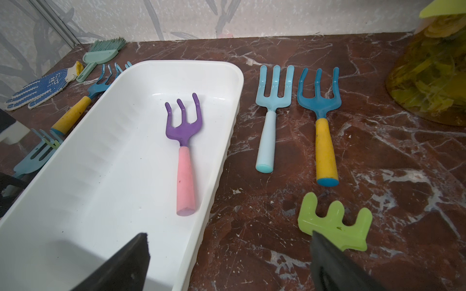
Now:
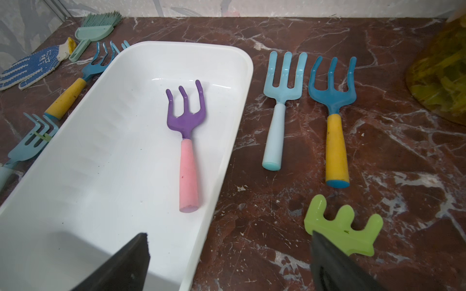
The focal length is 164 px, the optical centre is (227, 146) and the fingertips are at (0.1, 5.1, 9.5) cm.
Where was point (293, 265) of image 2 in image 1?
[289, 264]
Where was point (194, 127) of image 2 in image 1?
[191, 136]
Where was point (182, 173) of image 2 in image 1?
[179, 178]
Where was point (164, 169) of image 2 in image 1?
[163, 176]
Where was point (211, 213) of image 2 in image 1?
[207, 216]
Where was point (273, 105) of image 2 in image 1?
[265, 113]
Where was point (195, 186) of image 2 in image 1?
[191, 190]
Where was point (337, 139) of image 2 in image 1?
[325, 140]
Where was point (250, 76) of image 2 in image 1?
[240, 87]
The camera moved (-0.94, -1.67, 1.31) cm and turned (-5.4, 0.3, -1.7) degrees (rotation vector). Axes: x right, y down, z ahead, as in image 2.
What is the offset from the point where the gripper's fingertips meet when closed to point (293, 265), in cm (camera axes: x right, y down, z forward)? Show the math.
Match in image 1: (289, 264)
Lens distortion: small
Corrected for the turn = (289, 264) rotated by (5.4, -0.3, 1.7) degrees = (281, 243)
Parallax in y = 243 - 265 = -22 px
Pixels from centre = 243 - 146 = 97 px
Depth = (focal length * move down - pixels from centre * move ahead) / parallax = (164 * (-1.67) - 97 * 1.31) / (-22) = (-273.88 - 127.07) / (-22) = -400.95 / (-22) = 18.2 cm
Right of the camera ≈ 7.4 cm
Down from the camera ≈ 12.4 cm
From the fingertips = (right, down, depth) - fingertips = (7.4, 12.4, 18.2) - (0.1, 5.1, 9.5) = (7.3, 7.3, 8.7) cm
Would the fingertips close on that exact spot? no
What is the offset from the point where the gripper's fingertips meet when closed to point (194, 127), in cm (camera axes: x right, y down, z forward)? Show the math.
Match in image 1: (191, 136)
Lens distortion: small
Corrected for the turn = (191, 136) rotated by (5.4, -0.3, 1.7) degrees = (190, 119)
Parallax in y = 119 - 127 = -8 px, too small to triangulate
Estimated depth ≈ 27.9 cm
Right of the camera ≈ -5.7 cm
Down from the camera ≈ -3.0 cm
From the fingertips = (right, down, depth) - fingertips = (-5.7, -3.0, 27.9) - (0.1, 5.1, 9.5) = (-5.8, -8.1, 18.4) cm
Would the fingertips close on that exact spot? no
